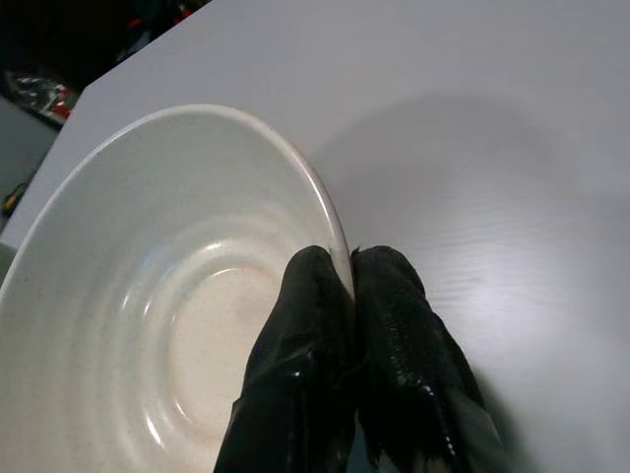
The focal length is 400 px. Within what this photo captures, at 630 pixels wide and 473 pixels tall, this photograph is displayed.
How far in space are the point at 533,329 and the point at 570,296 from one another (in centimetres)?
1.7

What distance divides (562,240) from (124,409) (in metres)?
0.18

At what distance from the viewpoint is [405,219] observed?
0.18 metres

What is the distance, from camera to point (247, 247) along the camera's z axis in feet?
0.52

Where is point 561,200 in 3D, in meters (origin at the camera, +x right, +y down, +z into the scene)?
(0.095, -0.012, 0.153)

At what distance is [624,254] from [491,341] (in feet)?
0.17

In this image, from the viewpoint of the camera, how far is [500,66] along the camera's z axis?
0.20m

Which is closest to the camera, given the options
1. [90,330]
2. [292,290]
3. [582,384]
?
[292,290]

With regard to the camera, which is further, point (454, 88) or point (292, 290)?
point (454, 88)

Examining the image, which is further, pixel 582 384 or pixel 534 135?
pixel 534 135

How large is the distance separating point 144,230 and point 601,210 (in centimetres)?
18.0

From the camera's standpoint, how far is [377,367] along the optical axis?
0.204 ft

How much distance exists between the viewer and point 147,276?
17.5 cm

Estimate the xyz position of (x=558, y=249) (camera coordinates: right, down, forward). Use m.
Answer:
(0.089, 0.006, 0.145)

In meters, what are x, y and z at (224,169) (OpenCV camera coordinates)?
(-0.033, -0.023, 0.143)

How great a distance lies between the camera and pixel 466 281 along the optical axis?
0.16 meters

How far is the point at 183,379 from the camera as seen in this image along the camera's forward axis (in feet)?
0.52

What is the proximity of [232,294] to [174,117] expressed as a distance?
0.07 meters

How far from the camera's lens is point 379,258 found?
8.0 centimetres

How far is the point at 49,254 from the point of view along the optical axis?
0.16 meters

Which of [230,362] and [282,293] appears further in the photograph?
[230,362]

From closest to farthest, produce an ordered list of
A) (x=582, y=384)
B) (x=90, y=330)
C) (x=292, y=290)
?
1. (x=292, y=290)
2. (x=582, y=384)
3. (x=90, y=330)

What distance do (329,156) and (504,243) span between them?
0.365 feet
